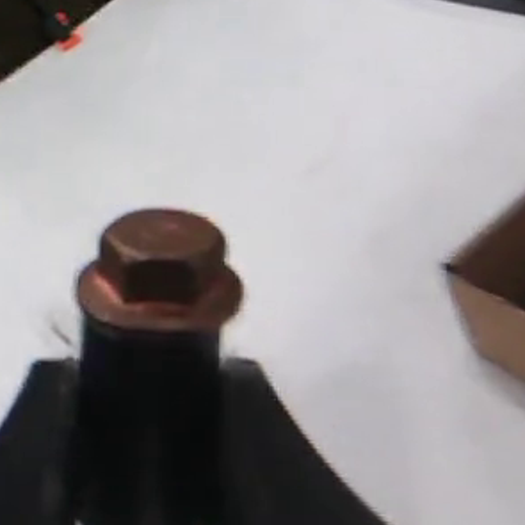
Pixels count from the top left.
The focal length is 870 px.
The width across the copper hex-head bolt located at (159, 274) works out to 2 centimeters.
